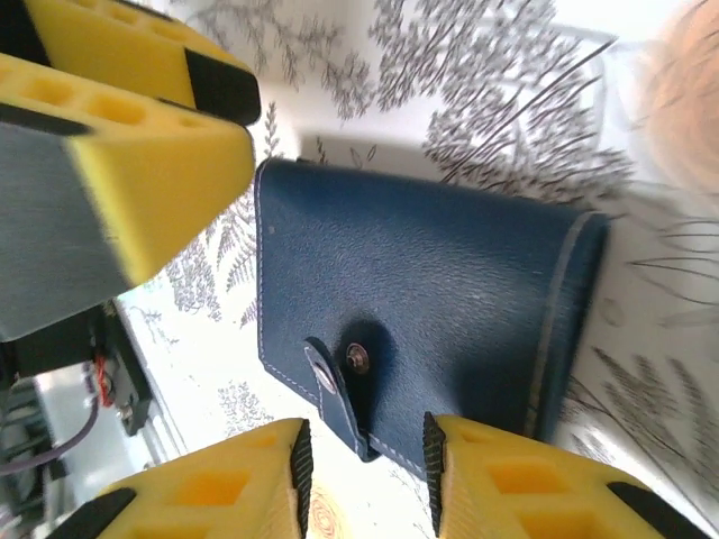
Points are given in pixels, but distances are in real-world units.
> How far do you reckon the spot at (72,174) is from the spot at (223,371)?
About 166 mm
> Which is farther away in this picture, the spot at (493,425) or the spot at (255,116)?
The spot at (255,116)
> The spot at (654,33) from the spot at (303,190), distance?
About 87 mm
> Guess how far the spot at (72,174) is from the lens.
About 78 mm
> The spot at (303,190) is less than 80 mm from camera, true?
No
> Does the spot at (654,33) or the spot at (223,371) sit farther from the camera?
The spot at (223,371)
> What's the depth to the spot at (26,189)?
About 78 mm
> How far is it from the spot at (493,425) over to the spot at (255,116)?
About 112 mm
